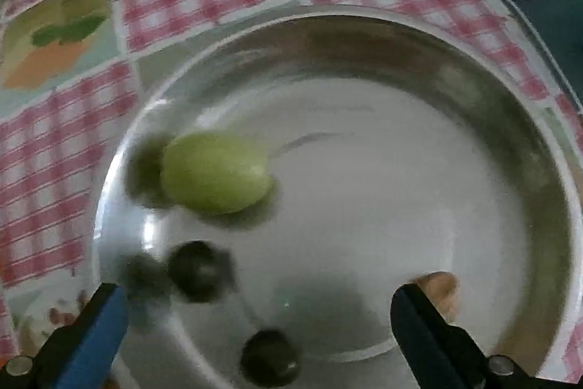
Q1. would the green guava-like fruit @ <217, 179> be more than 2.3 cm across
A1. Yes

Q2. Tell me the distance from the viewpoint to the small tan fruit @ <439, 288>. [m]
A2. Roughly 0.144 m from the viewpoint.

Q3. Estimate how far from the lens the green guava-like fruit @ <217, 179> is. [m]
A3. Close to 0.161 m.

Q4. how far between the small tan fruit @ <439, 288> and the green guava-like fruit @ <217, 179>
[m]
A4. Somewhere around 0.106 m.

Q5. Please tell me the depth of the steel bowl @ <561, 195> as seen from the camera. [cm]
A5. The steel bowl @ <561, 195> sits about 13.4 cm away.

